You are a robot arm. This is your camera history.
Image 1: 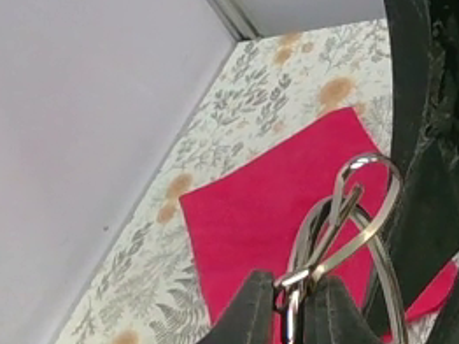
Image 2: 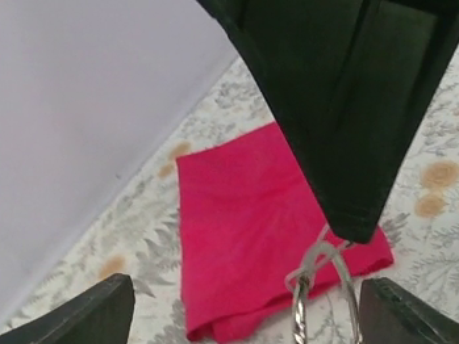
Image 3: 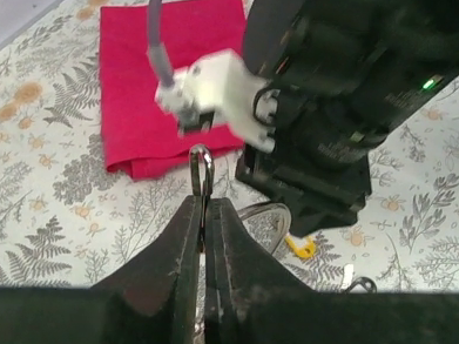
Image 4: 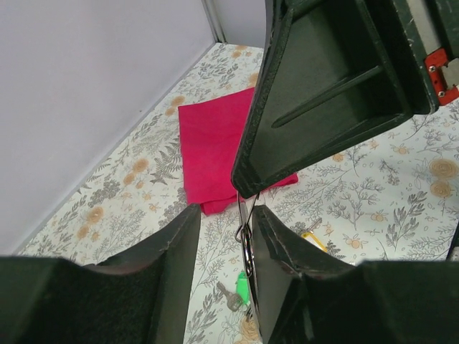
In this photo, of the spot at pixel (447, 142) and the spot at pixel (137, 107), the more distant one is the spot at pixel (137, 107).
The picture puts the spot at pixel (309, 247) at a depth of 8.8 centimeters.
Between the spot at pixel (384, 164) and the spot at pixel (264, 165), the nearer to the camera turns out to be the spot at pixel (264, 165).
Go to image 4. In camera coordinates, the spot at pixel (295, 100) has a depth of 12.2 centimeters.
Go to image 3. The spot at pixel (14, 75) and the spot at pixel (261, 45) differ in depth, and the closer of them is the spot at pixel (261, 45).
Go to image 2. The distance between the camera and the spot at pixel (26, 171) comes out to 71.8 centimeters.
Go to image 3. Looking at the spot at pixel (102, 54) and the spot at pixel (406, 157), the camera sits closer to the spot at pixel (406, 157).
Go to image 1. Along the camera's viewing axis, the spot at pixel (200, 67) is 97.9 centimeters out.
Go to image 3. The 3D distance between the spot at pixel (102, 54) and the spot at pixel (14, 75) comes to 13.8 centimeters.
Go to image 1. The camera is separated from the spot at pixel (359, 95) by 74.3 centimeters.
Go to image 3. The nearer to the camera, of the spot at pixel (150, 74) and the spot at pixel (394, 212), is the spot at pixel (394, 212).
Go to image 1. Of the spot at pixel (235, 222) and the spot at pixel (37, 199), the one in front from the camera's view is the spot at pixel (235, 222).
